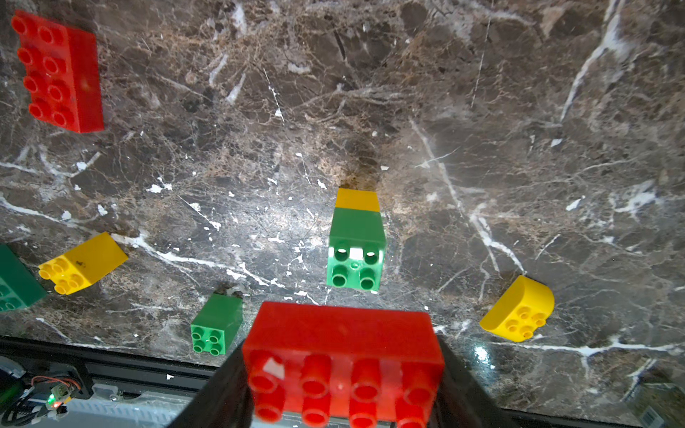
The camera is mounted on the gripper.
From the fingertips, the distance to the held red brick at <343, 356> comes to 2.4 cm.
